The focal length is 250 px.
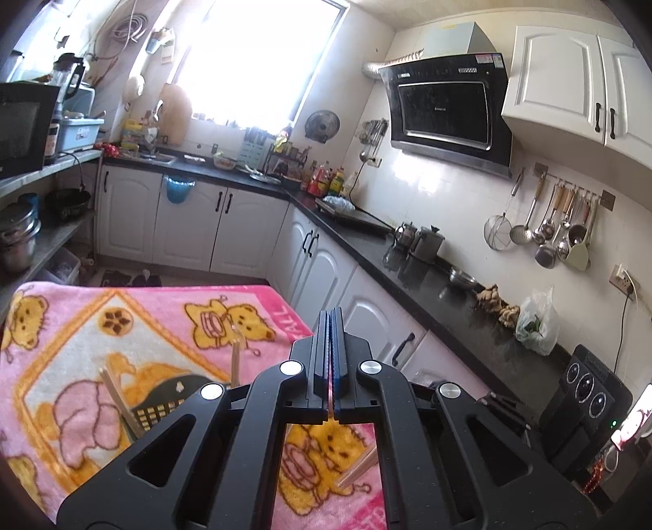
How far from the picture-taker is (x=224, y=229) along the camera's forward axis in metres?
1.46

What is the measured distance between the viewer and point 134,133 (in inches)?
46.66

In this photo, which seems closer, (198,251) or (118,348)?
(118,348)

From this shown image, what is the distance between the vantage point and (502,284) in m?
0.92

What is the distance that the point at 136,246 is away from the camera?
1.25 m

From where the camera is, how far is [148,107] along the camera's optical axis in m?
1.23

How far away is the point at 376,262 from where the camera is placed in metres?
0.86

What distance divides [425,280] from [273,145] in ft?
5.19

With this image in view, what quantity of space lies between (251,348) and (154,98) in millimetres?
1923

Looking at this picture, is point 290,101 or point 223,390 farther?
point 290,101

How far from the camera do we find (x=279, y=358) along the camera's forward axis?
20.99 inches

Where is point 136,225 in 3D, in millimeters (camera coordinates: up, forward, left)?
(230, 1190, 1144)

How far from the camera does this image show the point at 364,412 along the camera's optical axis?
67mm

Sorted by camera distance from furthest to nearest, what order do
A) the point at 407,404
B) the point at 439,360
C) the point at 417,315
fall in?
the point at 417,315 > the point at 439,360 > the point at 407,404

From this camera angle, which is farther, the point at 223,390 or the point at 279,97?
the point at 279,97

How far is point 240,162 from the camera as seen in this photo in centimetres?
176.7

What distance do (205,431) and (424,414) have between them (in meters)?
0.06

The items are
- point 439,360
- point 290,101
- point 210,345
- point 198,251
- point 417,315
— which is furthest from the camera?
point 290,101

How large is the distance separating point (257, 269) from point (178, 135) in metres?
1.20

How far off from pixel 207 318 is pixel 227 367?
155 mm

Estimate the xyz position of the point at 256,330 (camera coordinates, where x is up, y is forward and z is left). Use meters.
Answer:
(-0.162, 0.588, 0.170)

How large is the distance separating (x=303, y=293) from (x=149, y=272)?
1020 mm

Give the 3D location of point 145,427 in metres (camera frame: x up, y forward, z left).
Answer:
(-0.205, 0.202, 0.224)
